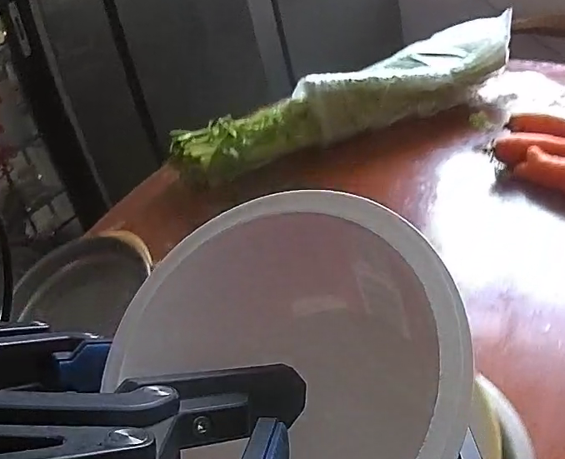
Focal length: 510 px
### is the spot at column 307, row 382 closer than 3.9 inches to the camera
no

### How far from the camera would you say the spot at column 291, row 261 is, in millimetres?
160 millimetres

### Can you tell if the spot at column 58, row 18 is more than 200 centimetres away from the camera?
no

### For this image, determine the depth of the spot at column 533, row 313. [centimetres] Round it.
29 centimetres

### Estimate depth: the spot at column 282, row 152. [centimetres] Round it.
54 centimetres

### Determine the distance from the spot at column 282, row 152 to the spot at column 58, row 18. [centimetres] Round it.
138 centimetres

